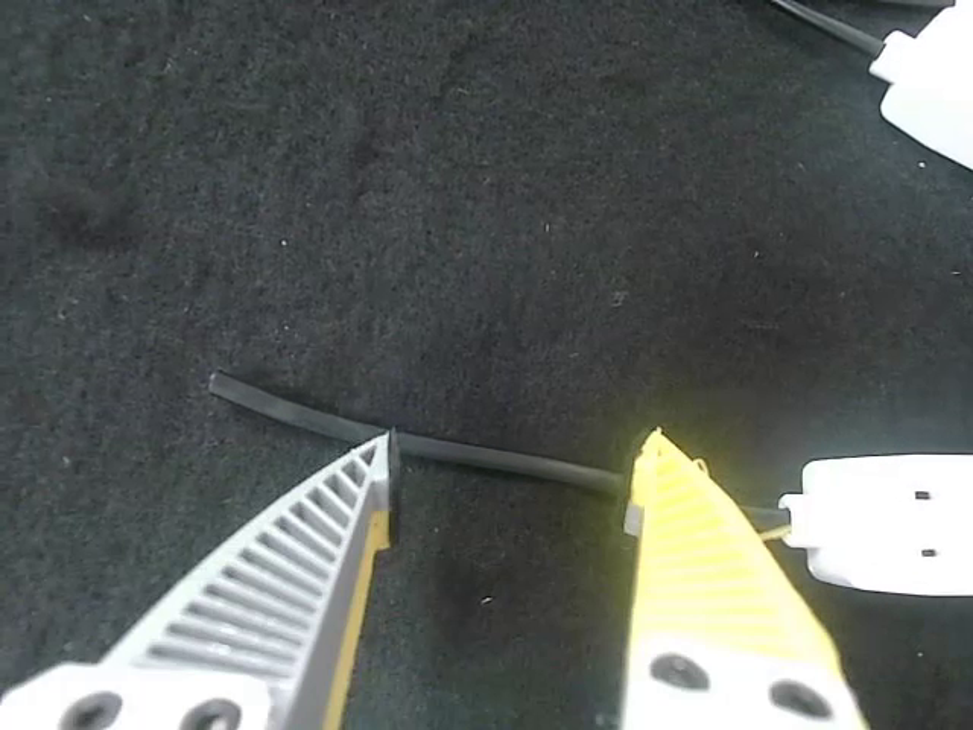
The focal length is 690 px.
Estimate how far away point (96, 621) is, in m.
0.143
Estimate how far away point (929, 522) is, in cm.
14.4
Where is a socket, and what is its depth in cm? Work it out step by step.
Location: (884, 520)
Opposite edges: (875, 457), (875, 590)
Size in the image = 590 - 457 = 133 px
Physical size: about 2.8 cm
Distance from the camera = focal length * physical size / size in the image = 690 * 2.8 / 133 = 14.5 cm
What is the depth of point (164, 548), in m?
0.147
